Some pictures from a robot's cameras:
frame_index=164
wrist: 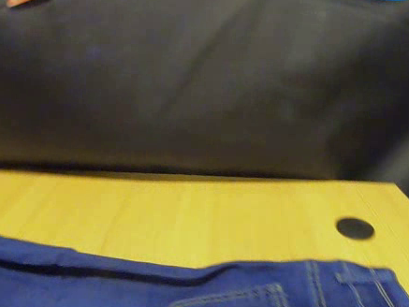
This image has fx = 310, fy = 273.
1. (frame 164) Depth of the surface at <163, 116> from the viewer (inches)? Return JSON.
{"value_in": 16.4}
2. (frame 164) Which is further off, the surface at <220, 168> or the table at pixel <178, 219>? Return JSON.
{"value": "surface at <220, 168>"}
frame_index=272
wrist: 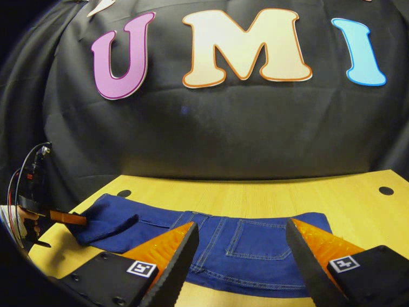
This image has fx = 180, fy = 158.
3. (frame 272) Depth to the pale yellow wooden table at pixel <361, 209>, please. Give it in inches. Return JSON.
{"value_in": 11.3}
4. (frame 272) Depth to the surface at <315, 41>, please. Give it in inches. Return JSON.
{"value_in": 13.3}
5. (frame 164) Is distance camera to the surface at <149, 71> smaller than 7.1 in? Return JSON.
{"value": false}
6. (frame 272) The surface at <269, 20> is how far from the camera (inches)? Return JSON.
{"value_in": 14.1}
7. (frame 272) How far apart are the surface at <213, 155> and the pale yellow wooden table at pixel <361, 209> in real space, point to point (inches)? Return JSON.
{"value_in": 19.1}
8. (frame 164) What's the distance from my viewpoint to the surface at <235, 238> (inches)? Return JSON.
{"value_in": 13.7}
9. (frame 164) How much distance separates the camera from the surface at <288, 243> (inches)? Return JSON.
{"value_in": 13.1}
